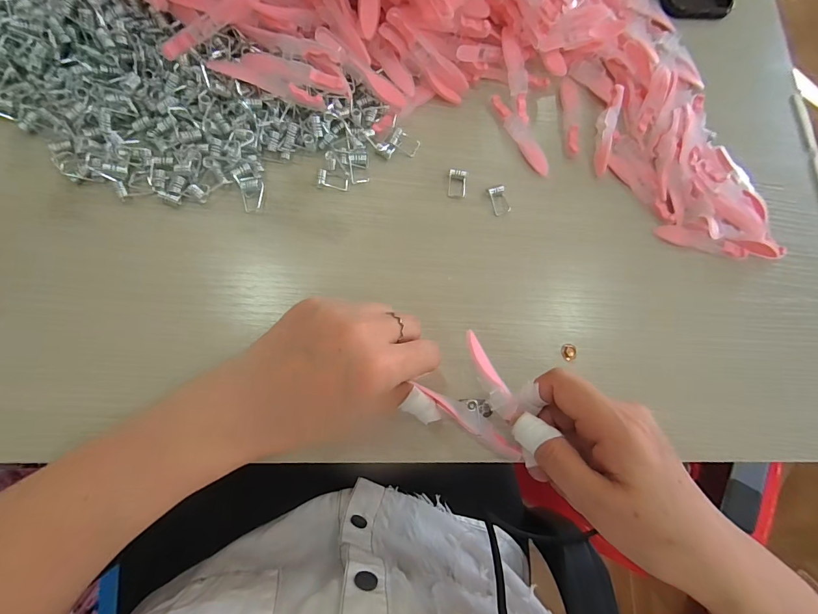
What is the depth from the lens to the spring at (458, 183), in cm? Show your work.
Edges: (458, 169), (455, 198)
Physical span across the view ~ 2.3 cm
Span in pixels = sqrt((458 - 455)**2 + (198 - 169)**2) = 29 px
Focal length ~ 390 px
Depth = focal length * physical span / span in pixels = 390 * 2.3 / 29 = 30.9 cm
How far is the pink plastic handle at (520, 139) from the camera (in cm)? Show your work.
Edges: (495, 95), (547, 175)
Physical span across the view ~ 7.9 cm
Span in pixels = sqrt((547 - 495)**2 + (175 - 95)**2) = 95 px
Depth = focal length * physical span / span in pixels = 390 * 7.9 / 95 = 32.4 cm
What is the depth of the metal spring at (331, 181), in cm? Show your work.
Edges: (317, 177), (349, 182)
Physical span across the view ~ 2.4 cm
Span in pixels = sqrt((349 - 317)**2 + (182 - 177)**2) = 32 px
Depth = focal length * physical span / span in pixels = 390 * 2.4 / 32 = 29.2 cm
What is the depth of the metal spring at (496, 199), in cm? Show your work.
Edges: (494, 186), (503, 215)
Physical span across the view ~ 2.4 cm
Span in pixels = sqrt((503 - 494)**2 + (215 - 186)**2) = 30 px
Depth = focal length * physical span / span in pixels = 390 * 2.4 / 30 = 31.2 cm
